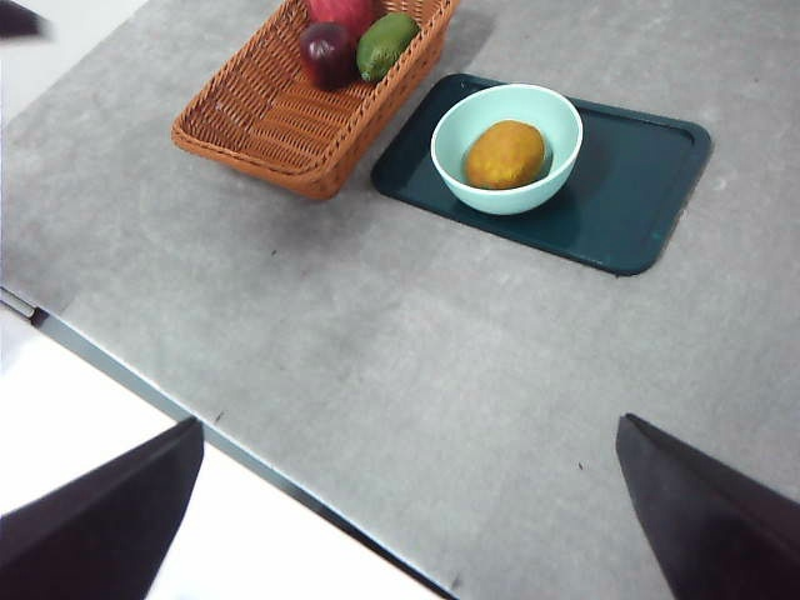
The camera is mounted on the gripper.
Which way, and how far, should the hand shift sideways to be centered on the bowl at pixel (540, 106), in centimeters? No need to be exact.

11 centimeters right

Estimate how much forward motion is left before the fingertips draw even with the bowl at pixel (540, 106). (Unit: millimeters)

397 millimeters

